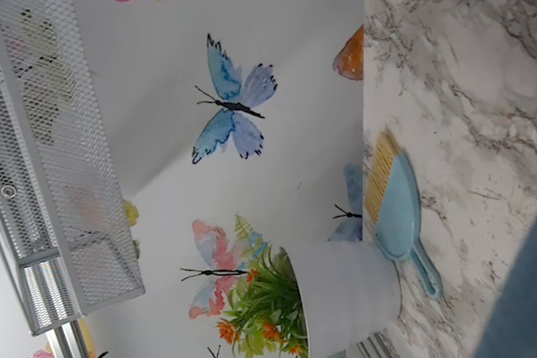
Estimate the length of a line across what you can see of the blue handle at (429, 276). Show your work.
Real span ≈ 5.3 cm
Opposite edges: (413, 244), (440, 298)
Span in pixels = sqrt((440 - 413)^2 + (298 - 244)^2) = 60 px
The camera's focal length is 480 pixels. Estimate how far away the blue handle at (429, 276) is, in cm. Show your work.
Depth = focal length * real span / span in pixels = 480 * 5.3 / 60 = 42.4 cm
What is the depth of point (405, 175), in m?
0.446
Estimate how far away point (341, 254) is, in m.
0.522
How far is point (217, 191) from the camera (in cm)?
61.8
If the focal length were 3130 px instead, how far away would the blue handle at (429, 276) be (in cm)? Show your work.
Depth = focal length * real span / span in pixels = 3130 * 5.3 / 60 = 276.5 cm
